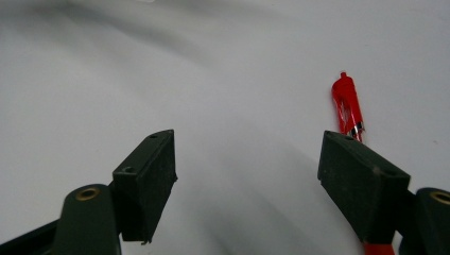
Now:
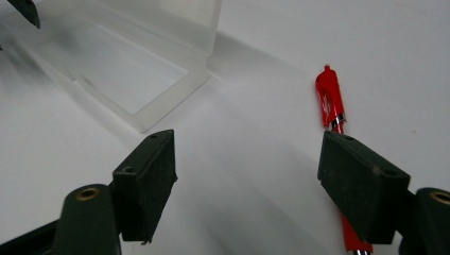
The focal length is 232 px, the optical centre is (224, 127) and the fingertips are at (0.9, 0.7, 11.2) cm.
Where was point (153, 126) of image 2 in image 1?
[157, 125]
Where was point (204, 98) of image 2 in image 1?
[211, 99]
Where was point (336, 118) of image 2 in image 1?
[355, 127]
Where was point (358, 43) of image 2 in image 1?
[374, 48]
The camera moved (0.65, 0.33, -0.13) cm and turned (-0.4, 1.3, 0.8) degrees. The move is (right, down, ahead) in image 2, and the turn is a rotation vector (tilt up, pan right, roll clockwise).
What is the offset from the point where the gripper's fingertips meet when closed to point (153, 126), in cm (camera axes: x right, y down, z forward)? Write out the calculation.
Same point in image 1: (157, 125)
Lens distortion: small
Without the rotation = (157, 125) rotated by (0.4, -1.3, -0.8) degrees = (151, 124)
Parallax in x = 151 - 153 = -2 px, too small to triangulate
Estimated depth: about 16.2 cm
Right of the camera = (x - centre x) * depth / focal length = (153 - 224) * 16.2 / 232 = -5.0 cm
Down from the camera = (y - centre y) * depth / focal length = (126 - 127) * 16.2 / 232 = -0.1 cm
From the fingertips = (right, down, depth) - fingertips = (-5.0, -0.1, 16.2) - (0.9, 0.7, 11.2) = (-5.9, -0.8, 5.0) cm
Between the fingers? no
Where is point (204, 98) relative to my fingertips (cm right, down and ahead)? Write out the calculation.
Same point in image 1: (211, 99)
Lens distortion: small
Without the rotation = (211, 99) rotated by (0.4, -1.3, -0.8) degrees = (205, 98)
Parallax in x = 205 - 204 = 1 px, too small to triangulate
Estimated depth: about 17.6 cm
Right of the camera = (x - centre x) * depth / focal length = (204 - 224) * 17.6 / 232 = -1.5 cm
Down from the camera = (y - centre y) * depth / focal length = (98 - 127) * 17.6 / 232 = -2.2 cm
From the fingertips = (right, down, depth) - fingertips = (-1.5, -2.2, 17.6) - (0.9, 0.7, 11.2) = (-2.4, -2.9, 6.4) cm
Between the fingers? no
